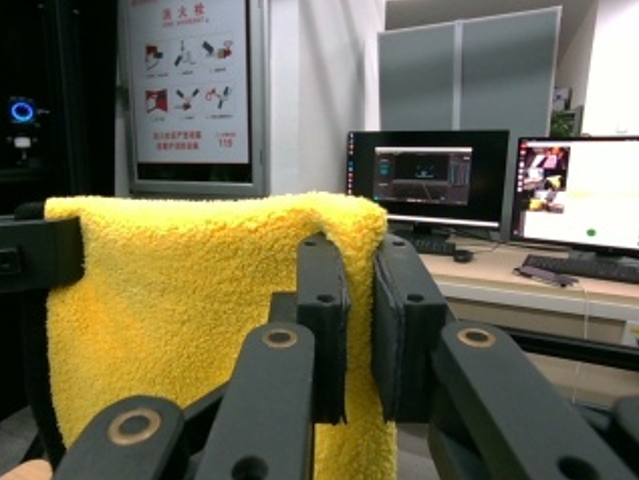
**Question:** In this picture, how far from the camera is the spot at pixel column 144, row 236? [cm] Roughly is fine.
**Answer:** 14 centimeters.

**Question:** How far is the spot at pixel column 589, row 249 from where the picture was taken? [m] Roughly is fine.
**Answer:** 1.41 meters.

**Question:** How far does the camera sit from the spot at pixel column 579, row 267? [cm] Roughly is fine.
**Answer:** 128 centimeters.

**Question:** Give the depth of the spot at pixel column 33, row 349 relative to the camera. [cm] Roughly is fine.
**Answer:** 17 centimeters.

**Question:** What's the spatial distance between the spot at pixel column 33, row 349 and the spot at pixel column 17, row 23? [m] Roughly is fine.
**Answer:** 1.63 meters.

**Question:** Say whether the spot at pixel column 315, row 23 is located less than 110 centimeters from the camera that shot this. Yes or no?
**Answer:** No.

